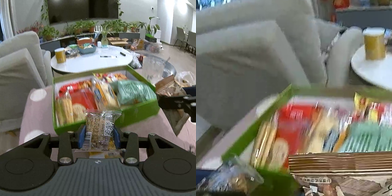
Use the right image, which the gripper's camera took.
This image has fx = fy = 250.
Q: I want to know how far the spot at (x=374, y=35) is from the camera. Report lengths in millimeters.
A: 911 mm
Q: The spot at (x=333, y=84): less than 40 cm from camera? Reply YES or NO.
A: NO
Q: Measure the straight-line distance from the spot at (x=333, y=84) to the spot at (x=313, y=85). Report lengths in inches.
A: 4.1 in
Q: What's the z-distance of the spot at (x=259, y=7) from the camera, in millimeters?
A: 639 mm
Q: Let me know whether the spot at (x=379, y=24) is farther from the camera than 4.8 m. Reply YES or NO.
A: NO
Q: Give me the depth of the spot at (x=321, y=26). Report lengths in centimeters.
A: 87.3 cm
